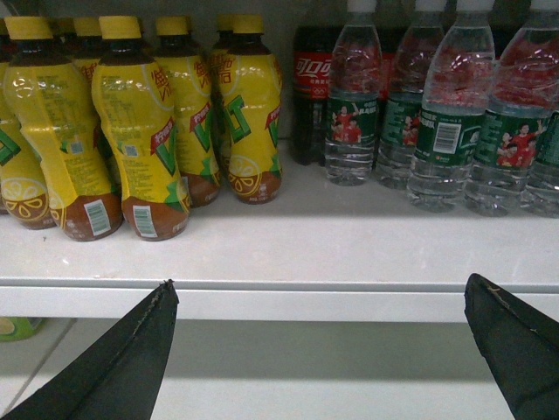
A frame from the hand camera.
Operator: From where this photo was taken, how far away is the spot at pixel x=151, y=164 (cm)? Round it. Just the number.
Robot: 32
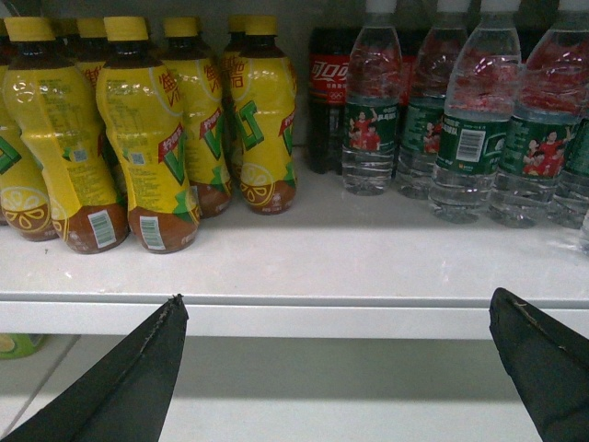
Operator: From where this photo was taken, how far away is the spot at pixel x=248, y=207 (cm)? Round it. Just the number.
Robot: 45
